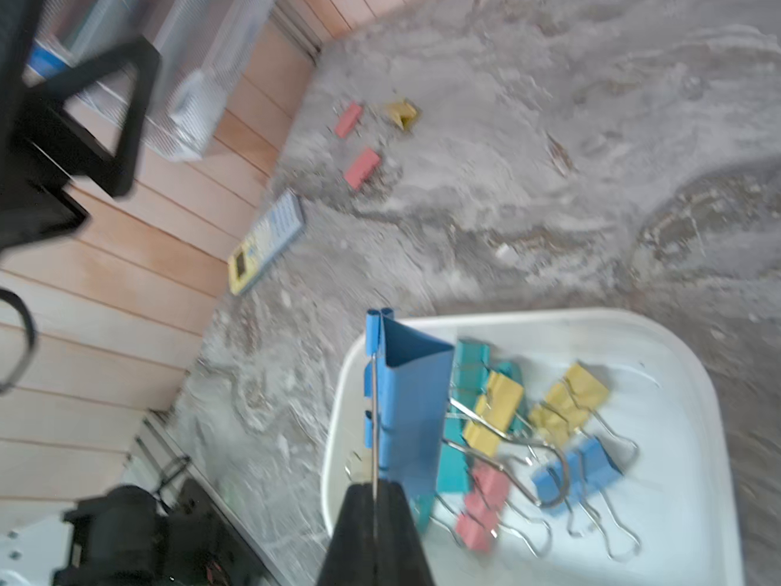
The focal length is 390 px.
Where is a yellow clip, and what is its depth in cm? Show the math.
Position in the image: (562, 409)
Edge pixels: (543, 432), (593, 377)
Size in pixels = sqrt((593 - 543)^2 + (432 - 377)^2) = 74 px
True size ≈ 4.9 cm
Distance from the camera = focal length * true size / size in pixels = 390 * 4.9 / 74 = 25.8 cm
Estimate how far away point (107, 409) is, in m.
0.655
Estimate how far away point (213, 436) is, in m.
0.550
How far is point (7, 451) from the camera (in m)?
0.573
